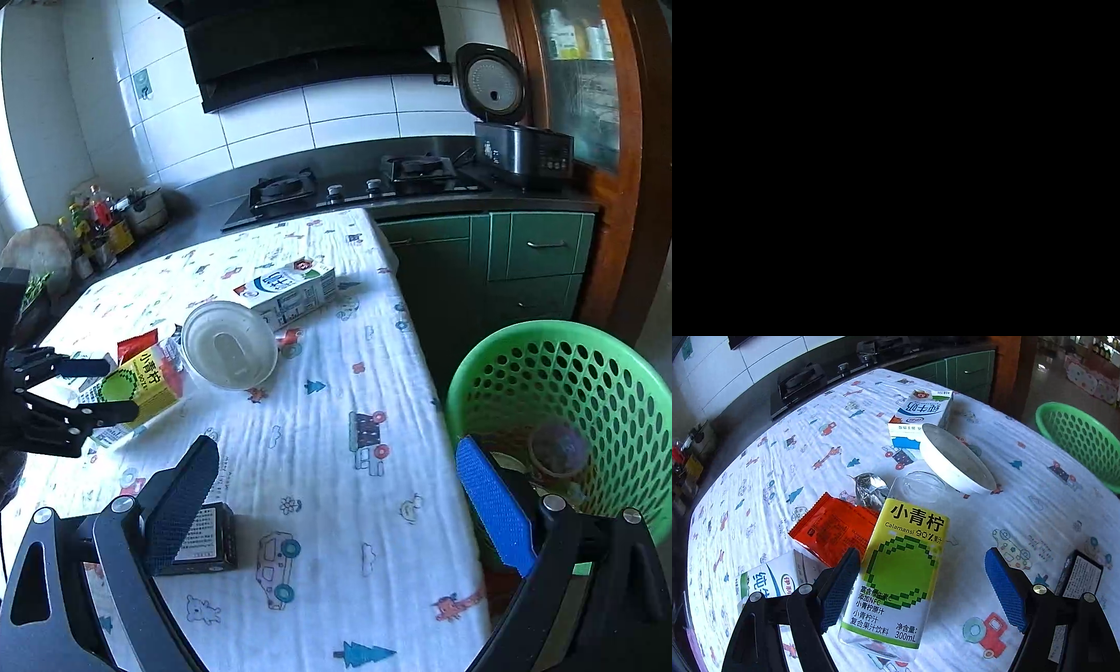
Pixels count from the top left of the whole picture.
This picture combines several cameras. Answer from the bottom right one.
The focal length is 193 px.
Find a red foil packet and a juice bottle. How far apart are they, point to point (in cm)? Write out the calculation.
Red foil packet: at (834, 530), depth ≈ 16.3 cm
Juice bottle: at (902, 572), depth ≈ 11.6 cm
Gap in the image plane ≈ 7.0 cm
Depth gap = 16.3 − 11.6 = 4.7 cm
Distance = √(gap in the image plane² + depth gap²) = √(7.0² + 4.7²) = 8.4 cm
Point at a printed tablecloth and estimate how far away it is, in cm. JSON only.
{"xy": [1030, 516], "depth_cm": 17.9}
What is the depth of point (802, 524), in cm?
16.1
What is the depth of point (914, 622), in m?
0.101
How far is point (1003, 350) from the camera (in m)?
0.758
